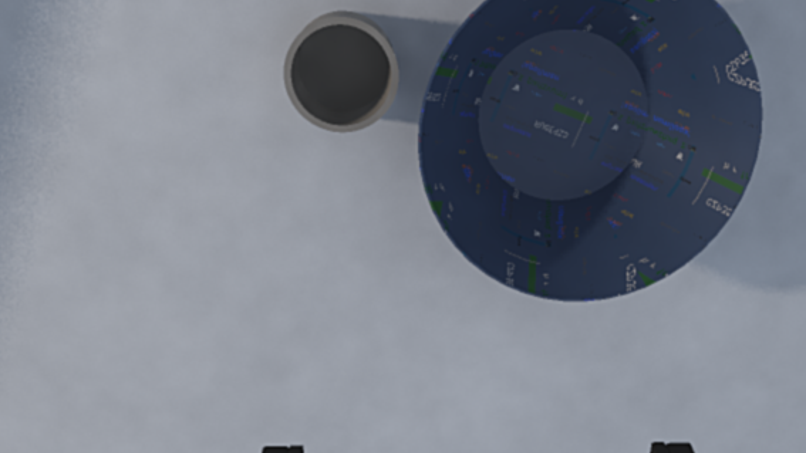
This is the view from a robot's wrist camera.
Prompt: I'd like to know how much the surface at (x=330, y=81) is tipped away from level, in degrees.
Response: Approx. 0°

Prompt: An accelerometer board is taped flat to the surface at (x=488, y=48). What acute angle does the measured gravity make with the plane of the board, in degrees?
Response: Approx. 31°

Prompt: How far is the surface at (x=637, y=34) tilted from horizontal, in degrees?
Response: Approx. 59°

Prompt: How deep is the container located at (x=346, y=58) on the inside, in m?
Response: Approx. 0.042 meters

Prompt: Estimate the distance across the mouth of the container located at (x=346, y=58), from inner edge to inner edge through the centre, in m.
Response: Approx. 0.048 meters

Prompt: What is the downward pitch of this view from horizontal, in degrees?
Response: Approx. 72°

